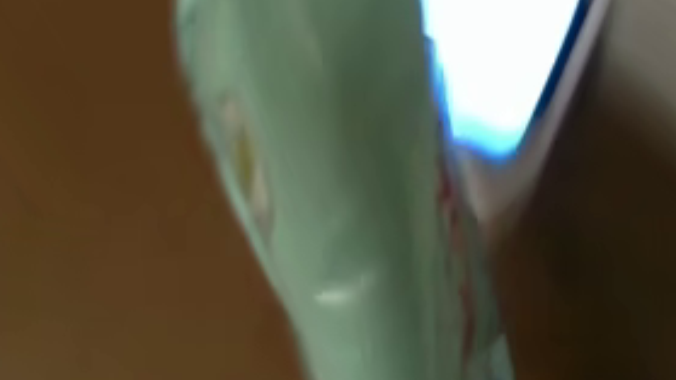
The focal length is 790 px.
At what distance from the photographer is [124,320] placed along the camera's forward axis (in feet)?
1.058

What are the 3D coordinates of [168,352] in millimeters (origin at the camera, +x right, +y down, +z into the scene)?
(-68, 65, 323)

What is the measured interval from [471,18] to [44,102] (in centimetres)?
18.1

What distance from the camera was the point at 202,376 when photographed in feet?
1.061

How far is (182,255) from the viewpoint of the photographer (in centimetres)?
33.4

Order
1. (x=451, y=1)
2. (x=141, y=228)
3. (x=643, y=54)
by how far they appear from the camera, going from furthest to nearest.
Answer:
(x=643, y=54), (x=141, y=228), (x=451, y=1)

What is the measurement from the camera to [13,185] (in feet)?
1.073

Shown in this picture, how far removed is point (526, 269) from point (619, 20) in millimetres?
144

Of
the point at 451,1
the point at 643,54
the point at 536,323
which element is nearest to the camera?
the point at 451,1

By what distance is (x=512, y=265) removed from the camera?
365 millimetres

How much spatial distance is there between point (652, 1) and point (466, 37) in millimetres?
131

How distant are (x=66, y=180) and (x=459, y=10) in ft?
0.572

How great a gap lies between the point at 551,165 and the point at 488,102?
8.6cm

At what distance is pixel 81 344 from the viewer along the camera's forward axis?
317 millimetres

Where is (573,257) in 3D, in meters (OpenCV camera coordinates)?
(0.114, 0.033, 0.373)

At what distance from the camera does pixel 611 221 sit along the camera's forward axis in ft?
1.254

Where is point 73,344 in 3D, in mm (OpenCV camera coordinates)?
(-103, 61, 316)

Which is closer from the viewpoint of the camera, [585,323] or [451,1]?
[451,1]

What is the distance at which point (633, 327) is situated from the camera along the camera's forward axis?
1.213 feet

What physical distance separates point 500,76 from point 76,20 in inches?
7.30

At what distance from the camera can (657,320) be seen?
1.226ft

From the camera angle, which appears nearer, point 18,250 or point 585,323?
point 18,250

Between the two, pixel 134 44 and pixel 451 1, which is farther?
pixel 134 44
